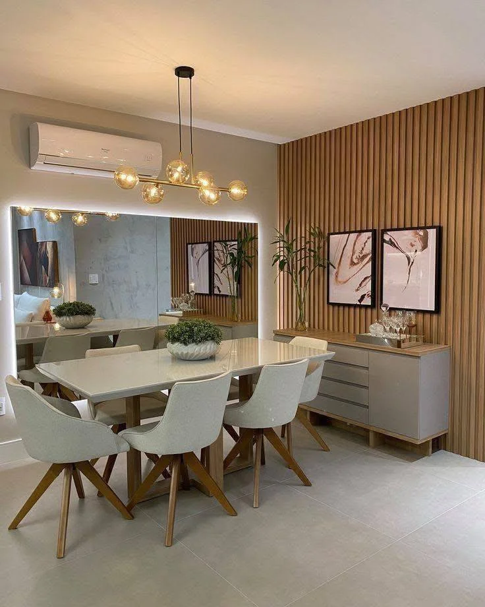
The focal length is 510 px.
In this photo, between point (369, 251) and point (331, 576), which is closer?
point (331, 576)

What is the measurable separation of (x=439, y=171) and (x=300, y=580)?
10.2 feet

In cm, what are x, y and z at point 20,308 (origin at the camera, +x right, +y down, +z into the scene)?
(-170, 4, 391)

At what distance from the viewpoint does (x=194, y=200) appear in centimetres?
482

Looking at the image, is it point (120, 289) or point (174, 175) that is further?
point (120, 289)

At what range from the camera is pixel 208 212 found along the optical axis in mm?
4930

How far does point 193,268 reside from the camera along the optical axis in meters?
4.96

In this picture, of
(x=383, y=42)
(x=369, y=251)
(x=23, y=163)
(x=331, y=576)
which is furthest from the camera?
(x=369, y=251)

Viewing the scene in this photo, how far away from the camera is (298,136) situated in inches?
201

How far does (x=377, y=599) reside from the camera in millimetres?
2291

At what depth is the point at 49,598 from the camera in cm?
230

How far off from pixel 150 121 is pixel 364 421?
315cm

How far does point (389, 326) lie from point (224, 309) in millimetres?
1742

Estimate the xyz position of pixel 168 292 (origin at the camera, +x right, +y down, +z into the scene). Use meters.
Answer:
(-0.70, -0.10, 4.82)

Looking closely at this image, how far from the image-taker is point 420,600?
2289mm

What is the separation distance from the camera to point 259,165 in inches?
209

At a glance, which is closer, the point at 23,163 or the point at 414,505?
the point at 414,505

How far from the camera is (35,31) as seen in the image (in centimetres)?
282

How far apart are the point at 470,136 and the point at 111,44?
2.60 meters

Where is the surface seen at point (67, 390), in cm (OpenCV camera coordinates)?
(-142, 71, 414)

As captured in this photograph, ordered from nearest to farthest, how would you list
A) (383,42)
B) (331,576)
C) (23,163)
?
(331,576) < (383,42) < (23,163)

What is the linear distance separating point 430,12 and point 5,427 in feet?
12.8

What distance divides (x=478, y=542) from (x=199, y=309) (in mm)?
3101
